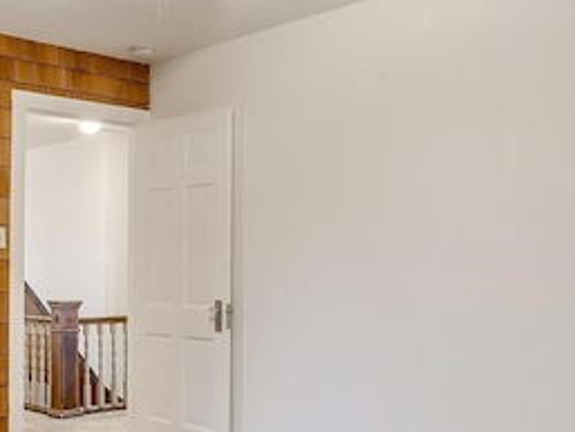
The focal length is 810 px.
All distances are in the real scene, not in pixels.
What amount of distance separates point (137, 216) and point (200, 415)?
1420 mm

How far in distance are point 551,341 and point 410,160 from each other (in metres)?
1.12

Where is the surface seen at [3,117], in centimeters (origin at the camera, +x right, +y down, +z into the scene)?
(-170, -59, 478)

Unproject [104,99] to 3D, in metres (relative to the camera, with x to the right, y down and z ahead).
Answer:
(-1.21, -0.76, 5.33)

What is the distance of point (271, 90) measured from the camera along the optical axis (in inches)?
189

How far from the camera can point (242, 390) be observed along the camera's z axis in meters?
4.83

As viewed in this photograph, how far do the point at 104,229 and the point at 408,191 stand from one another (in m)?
4.96

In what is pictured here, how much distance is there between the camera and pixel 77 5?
14.0 feet

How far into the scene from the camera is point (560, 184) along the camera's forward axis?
3.61 m

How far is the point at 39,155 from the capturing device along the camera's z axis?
8.89m

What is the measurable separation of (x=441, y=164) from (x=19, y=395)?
279 centimetres

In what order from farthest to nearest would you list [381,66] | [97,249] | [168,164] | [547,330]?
1. [97,249]
2. [168,164]
3. [381,66]
4. [547,330]

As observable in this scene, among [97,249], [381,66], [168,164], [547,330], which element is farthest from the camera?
[97,249]

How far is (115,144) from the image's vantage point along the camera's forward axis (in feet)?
27.6

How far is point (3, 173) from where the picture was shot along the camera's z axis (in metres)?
4.75

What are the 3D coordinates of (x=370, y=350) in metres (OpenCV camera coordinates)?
(0.42, 0.70, 4.23)

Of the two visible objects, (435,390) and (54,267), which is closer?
(435,390)

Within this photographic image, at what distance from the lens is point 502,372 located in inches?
147

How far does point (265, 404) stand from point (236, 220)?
1107 mm

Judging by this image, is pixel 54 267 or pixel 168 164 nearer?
pixel 168 164

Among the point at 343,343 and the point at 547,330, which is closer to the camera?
the point at 547,330

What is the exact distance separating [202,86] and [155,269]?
123 cm

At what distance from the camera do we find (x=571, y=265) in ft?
11.7
